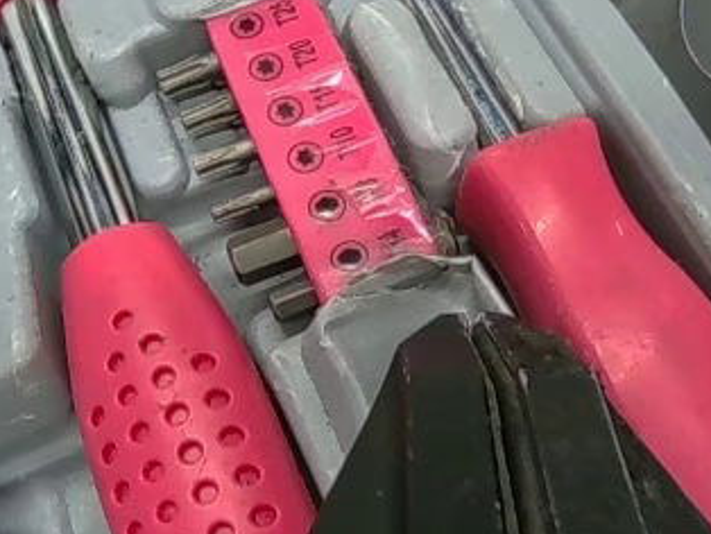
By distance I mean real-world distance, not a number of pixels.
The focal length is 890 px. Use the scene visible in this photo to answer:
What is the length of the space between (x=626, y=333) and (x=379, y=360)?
0.027 metres

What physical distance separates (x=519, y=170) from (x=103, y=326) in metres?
0.051

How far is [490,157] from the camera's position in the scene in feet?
0.347

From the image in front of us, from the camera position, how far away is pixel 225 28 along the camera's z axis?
11.6 centimetres

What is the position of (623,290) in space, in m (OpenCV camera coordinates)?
(0.030, 0.003, 0.097)

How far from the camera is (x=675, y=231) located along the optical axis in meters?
0.107

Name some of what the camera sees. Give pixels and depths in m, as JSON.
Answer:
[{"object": "hammer", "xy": [30, 50], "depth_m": 0.118}, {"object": "pink screwdriver", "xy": [641, 369], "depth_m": 0.092}]

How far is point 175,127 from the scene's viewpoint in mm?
119

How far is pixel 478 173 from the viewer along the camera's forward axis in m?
0.106

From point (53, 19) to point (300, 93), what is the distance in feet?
0.122

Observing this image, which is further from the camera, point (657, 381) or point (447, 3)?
point (447, 3)

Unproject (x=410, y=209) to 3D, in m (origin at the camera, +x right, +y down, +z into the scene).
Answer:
(0.007, -0.007, 0.103)

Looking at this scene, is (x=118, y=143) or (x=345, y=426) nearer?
(x=345, y=426)

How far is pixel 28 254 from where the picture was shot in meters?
0.106

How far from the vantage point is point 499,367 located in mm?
81

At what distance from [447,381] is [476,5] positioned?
0.060m

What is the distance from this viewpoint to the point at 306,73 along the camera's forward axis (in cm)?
11.1
